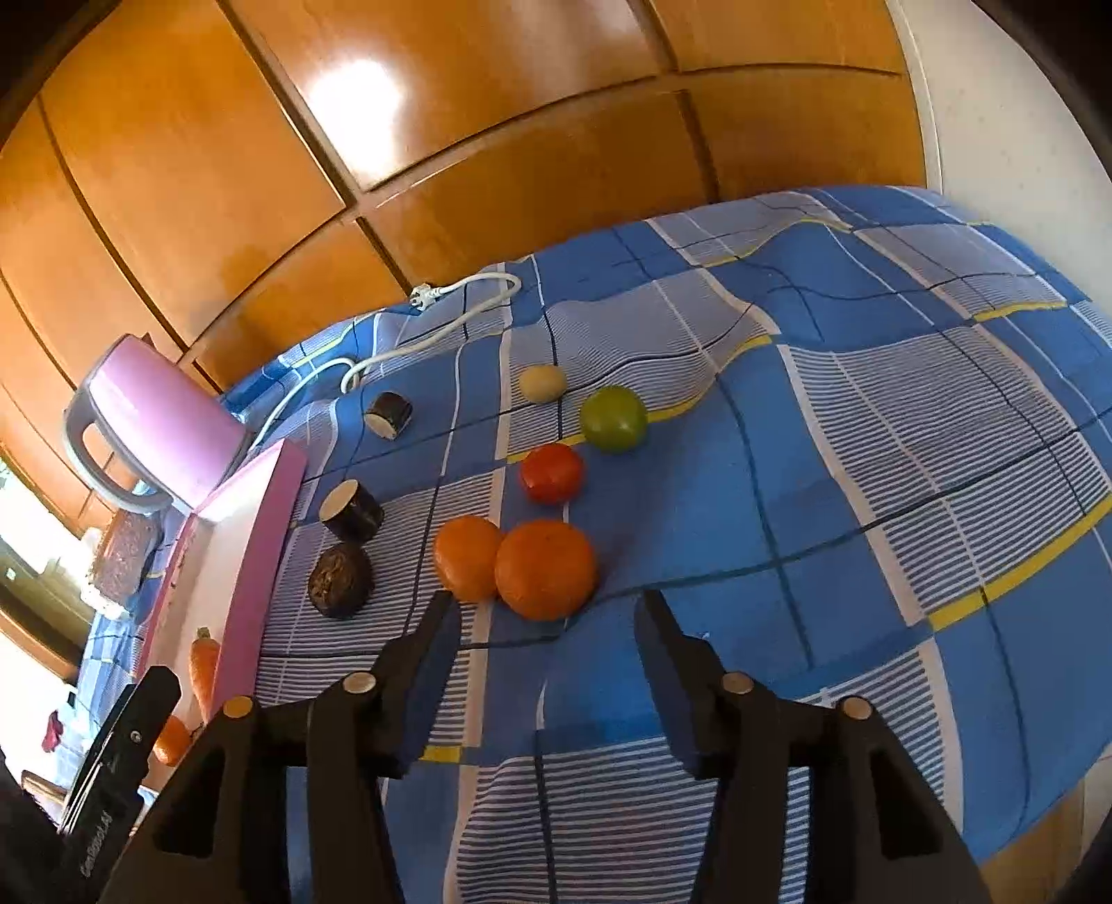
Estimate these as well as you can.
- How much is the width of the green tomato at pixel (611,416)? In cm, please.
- 3.2cm.
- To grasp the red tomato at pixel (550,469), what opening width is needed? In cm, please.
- 2.9cm.
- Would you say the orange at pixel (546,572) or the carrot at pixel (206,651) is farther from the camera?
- The carrot.
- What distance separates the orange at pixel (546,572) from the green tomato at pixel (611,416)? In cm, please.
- 8.4cm.
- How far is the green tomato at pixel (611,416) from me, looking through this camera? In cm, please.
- 19.6cm.
